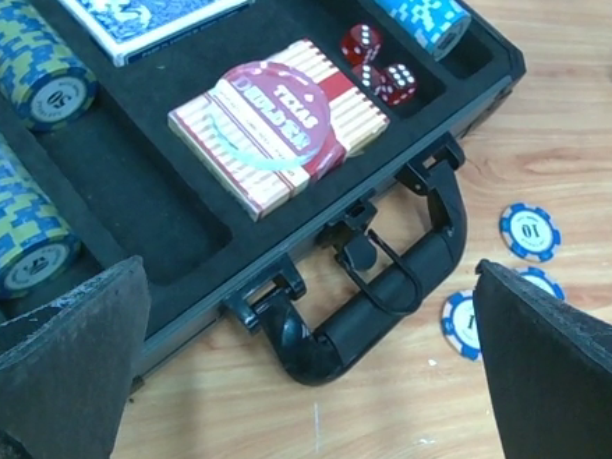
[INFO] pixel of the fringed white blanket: No fringed white blanket in this image
[INFO] black handle in frame: Yes
[INFO] distance from the red deck at (279, 126) to the surface at (4, 165): 5 inches
